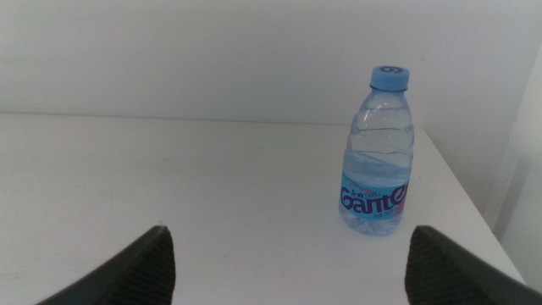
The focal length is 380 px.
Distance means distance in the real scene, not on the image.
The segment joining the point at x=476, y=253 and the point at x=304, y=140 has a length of 28.8 cm.
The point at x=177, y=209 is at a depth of 42.0 cm.
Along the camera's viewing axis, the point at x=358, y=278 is 33.8 cm out.
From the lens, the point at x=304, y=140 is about 59.0 cm away.
